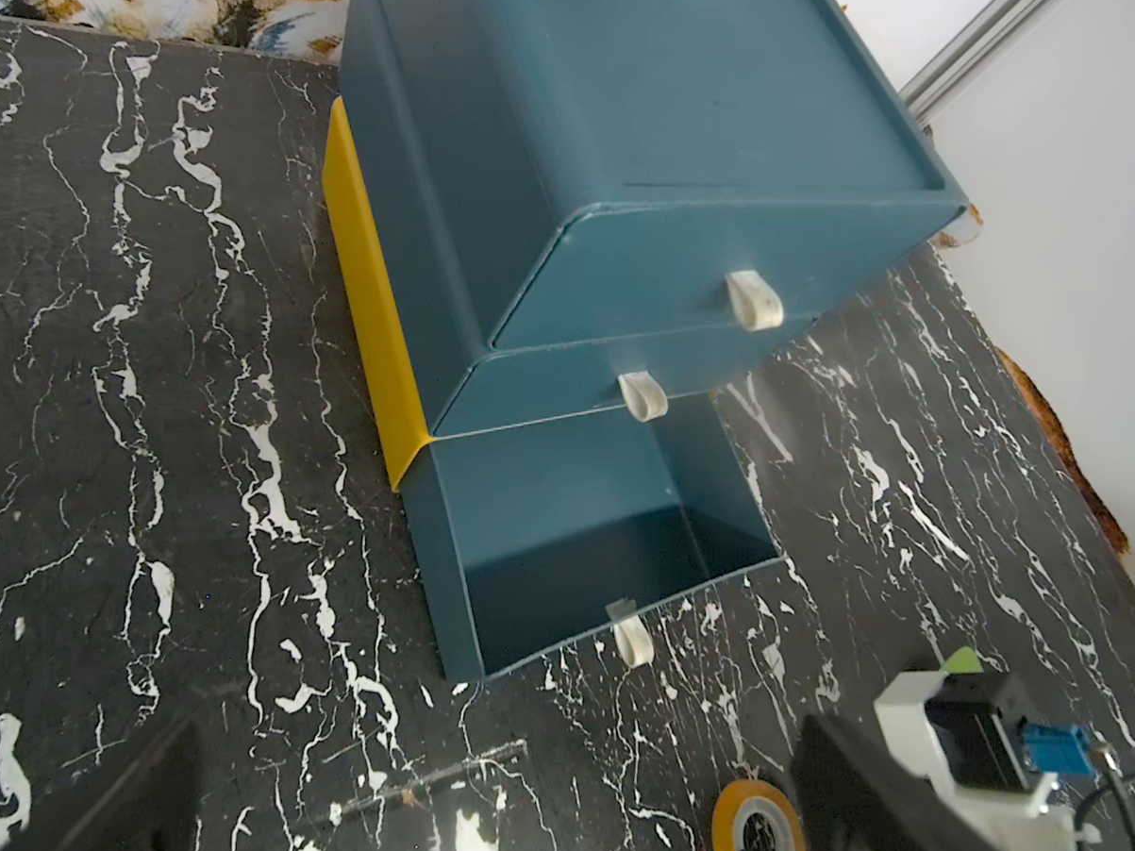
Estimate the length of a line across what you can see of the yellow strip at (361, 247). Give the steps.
Real size ≈ 19.3 cm
Opposite edges: (331, 117), (411, 462)
Size in the image = sqrt((411 - 331)^2 + (462 - 117)^2) = 354 px
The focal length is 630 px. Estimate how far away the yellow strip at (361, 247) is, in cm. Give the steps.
Depth = focal length * real size / size in the image = 630 * 19.3 / 354 = 34.3 cm
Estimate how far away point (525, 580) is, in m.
0.351
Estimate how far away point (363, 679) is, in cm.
30.4
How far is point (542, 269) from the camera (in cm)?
18.7
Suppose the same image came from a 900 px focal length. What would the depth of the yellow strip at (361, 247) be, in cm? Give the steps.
Depth = focal length * real size / size in the image = 900 * 19.3 / 354 = 49.1 cm
